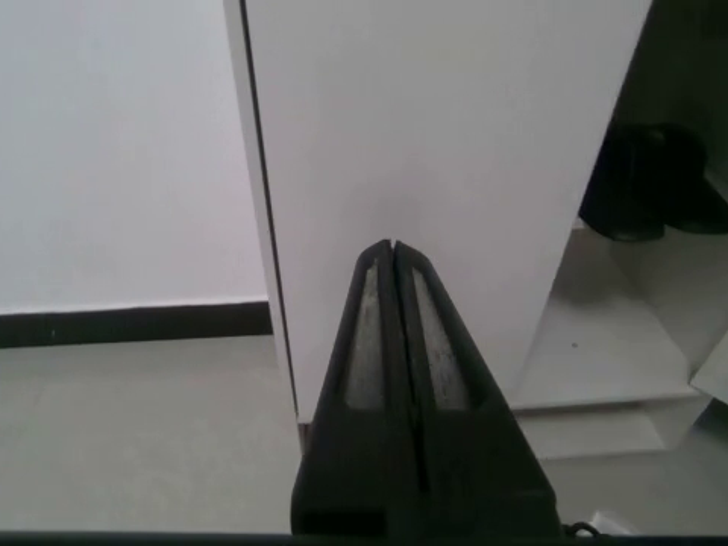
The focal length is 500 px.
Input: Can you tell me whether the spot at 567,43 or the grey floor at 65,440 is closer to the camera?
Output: the spot at 567,43
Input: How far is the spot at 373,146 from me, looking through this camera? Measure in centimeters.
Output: 33.2 cm
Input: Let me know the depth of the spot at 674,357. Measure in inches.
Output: 24.8 in
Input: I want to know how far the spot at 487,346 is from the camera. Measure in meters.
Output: 0.485 m
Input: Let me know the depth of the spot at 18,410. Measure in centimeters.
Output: 70.5 cm
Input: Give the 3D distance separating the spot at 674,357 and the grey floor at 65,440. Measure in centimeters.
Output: 81.3 cm
